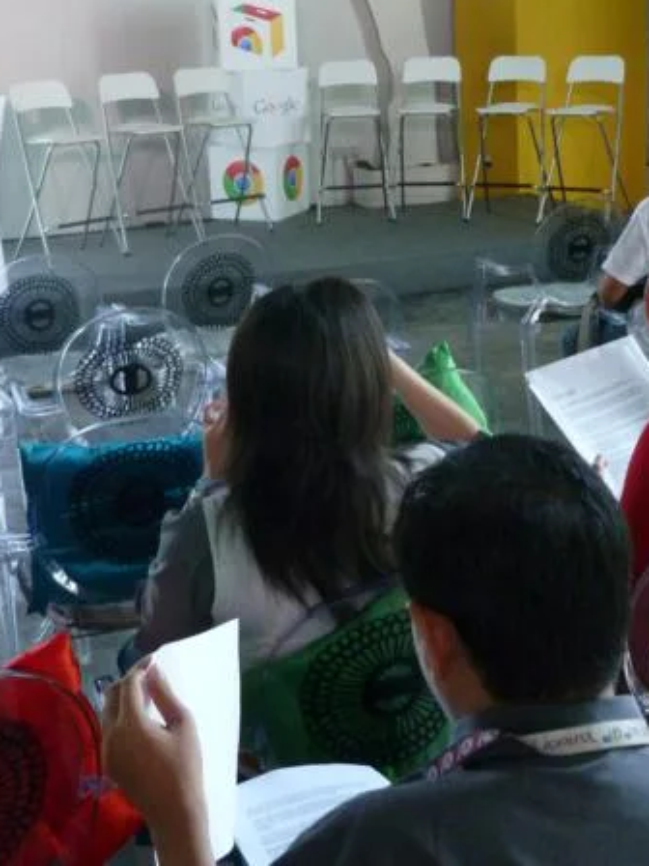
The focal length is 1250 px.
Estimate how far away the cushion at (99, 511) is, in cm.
260.0
